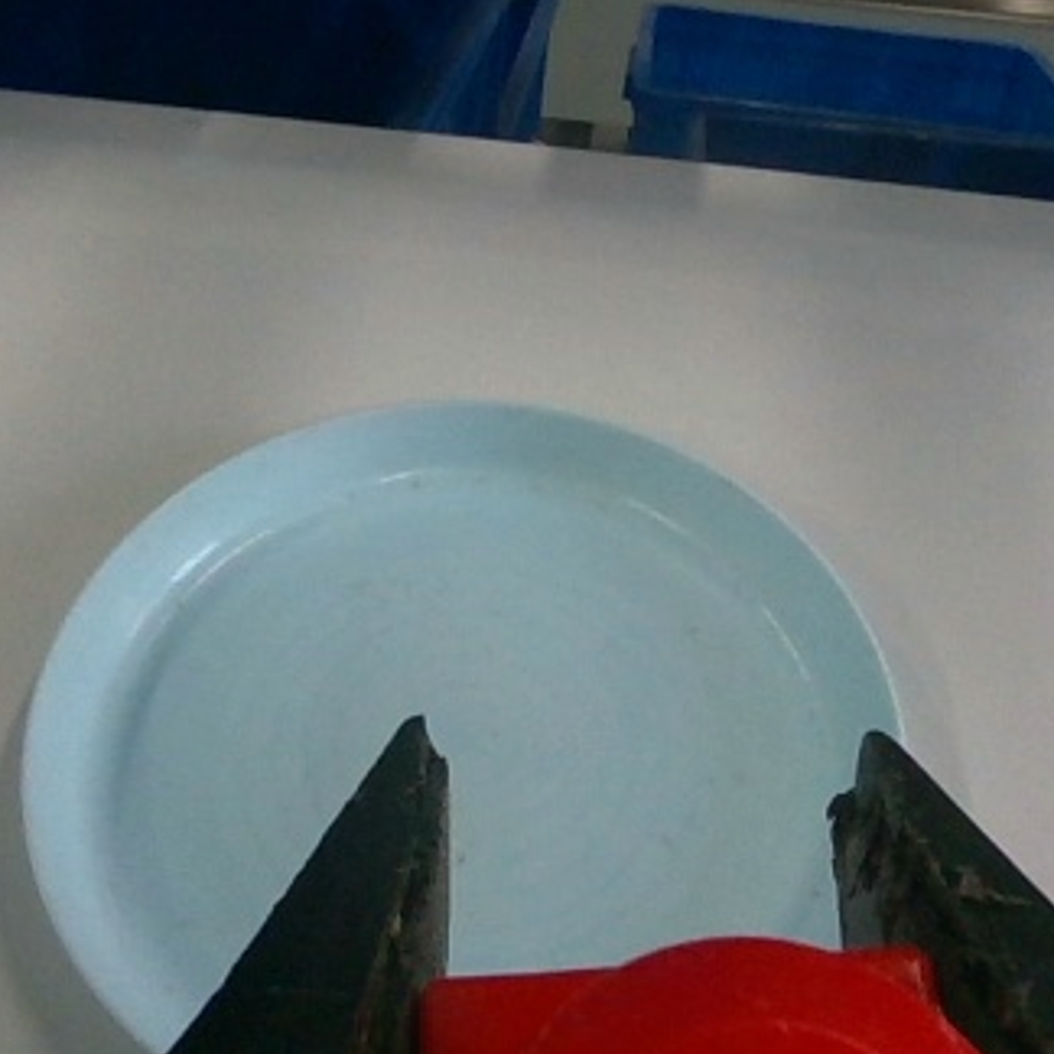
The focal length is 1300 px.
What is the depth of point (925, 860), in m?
0.081
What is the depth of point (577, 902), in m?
0.263
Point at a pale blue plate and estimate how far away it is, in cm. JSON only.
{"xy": [642, 671], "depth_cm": 30.4}
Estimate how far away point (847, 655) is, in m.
0.298
